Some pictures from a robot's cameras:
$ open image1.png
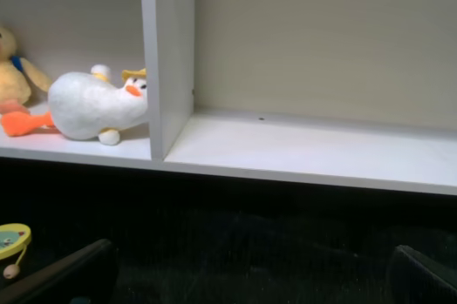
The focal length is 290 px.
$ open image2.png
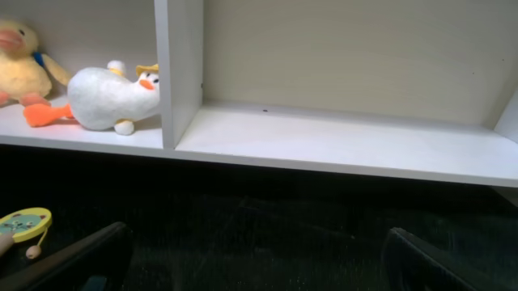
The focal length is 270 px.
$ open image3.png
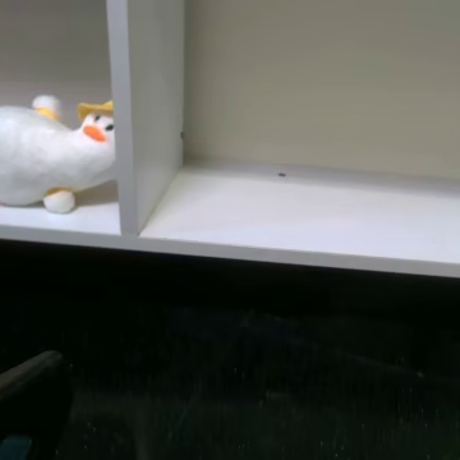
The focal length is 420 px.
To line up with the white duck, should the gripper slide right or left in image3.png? left
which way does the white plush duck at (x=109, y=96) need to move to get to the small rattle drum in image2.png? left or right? left
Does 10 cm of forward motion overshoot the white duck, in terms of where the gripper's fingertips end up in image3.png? no
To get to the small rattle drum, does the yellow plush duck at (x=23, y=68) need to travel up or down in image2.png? down
